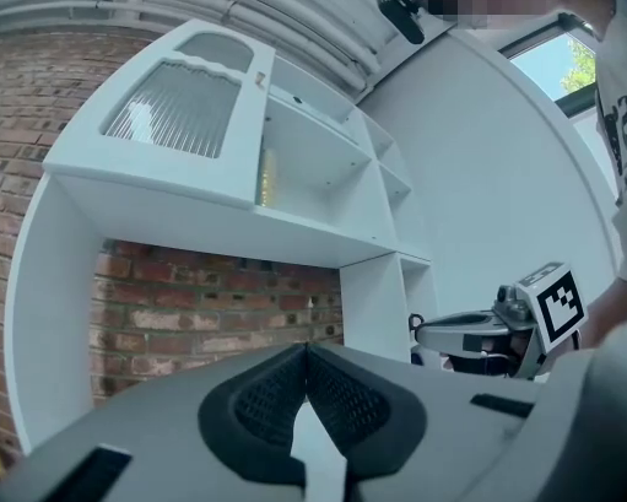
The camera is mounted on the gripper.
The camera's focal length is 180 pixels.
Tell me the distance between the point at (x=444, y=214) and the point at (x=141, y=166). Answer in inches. Approximately 36.6 in
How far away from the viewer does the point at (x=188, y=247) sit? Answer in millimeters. Approximately 397 mm
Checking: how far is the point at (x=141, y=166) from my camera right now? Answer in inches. Approximately 6.7 in
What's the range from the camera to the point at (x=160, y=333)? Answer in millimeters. Approximately 371 mm
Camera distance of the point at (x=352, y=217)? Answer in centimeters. Approximately 65.2 cm
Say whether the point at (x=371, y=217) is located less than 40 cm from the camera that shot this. No
